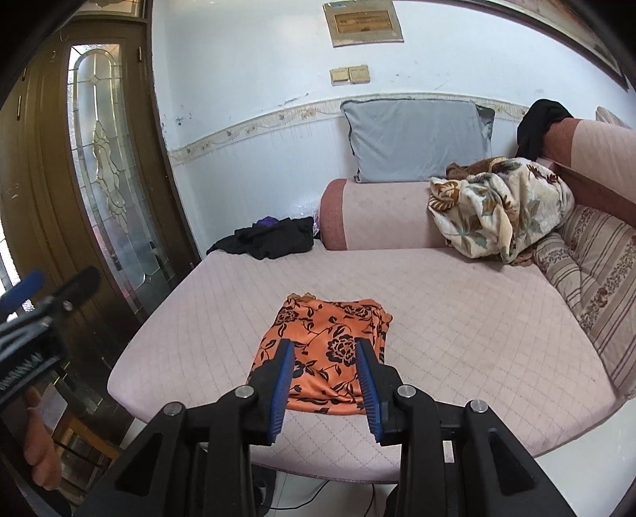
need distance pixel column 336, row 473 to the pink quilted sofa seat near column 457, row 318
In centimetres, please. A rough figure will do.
The distance is about 41 centimetres.
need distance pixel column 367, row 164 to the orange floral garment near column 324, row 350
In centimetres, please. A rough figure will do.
It comes to 77 centimetres.
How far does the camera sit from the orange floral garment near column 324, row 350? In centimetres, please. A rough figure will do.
Looks like 42 centimetres.
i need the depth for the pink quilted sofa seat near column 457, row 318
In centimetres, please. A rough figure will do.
About 49 centimetres from the camera.
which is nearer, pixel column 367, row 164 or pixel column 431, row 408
Pixel column 431, row 408.
